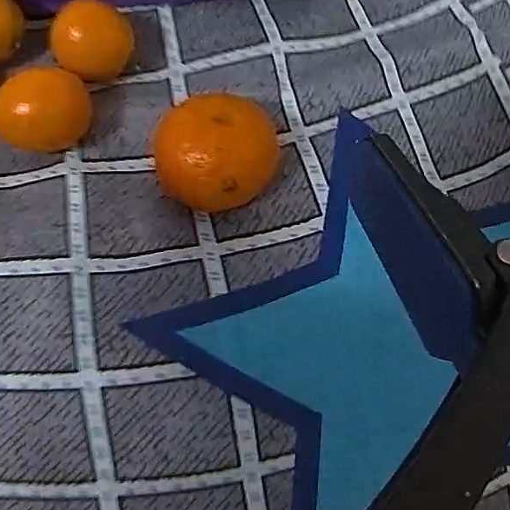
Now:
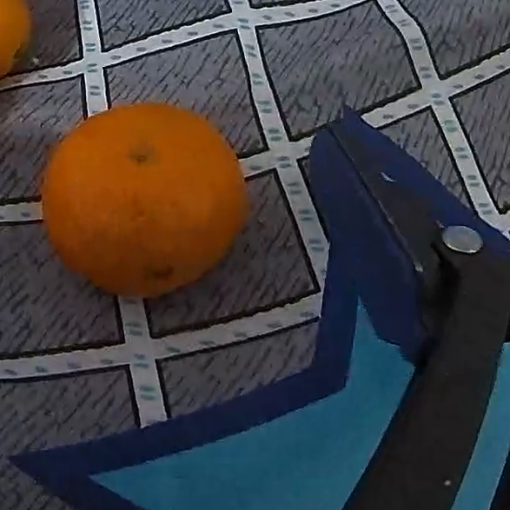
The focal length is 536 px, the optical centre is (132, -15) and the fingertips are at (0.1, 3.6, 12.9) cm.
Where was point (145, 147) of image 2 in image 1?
[223, 115]
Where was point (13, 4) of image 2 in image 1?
[123, 29]
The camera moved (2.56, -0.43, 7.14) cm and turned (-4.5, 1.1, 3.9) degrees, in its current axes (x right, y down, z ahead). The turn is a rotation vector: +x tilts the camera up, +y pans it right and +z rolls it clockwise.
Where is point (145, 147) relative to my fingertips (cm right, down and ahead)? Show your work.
Same point in image 1: (223, 115)
Lens distortion: small
Without the rotation = (223, 115) rotated by (4.5, -1.1, -3.9) degrees = (218, 65)
Shift in y = 65 - 147 = -82 px
Pixels from centre = 65 - (-15) = 80 px
Depth = (focal length × move down - pixels from centre × move ahead) / shift = (536 × (-0.43) - 80 × 7.14) / (-82) = (-230.48 - 571.2) / (-82) = -801.68 / (-82) = 9.8 cm
Right of the camera = (x - centre x) × depth / focal length = (145 - 132) × 9.8 / 536 = 0.2 cm
Down from the camera = (y - centre y) × depth / focal length = (147 - (-15)) × 9.8 / 536 = 3.0 cm
Offset = (right, down, depth) - fingertips = (0.2, 3.0, 9.8) - (0.1, 3.6, 12.9) = (0.1, -0.6, -3.1) cm
Between the fingers? maybe
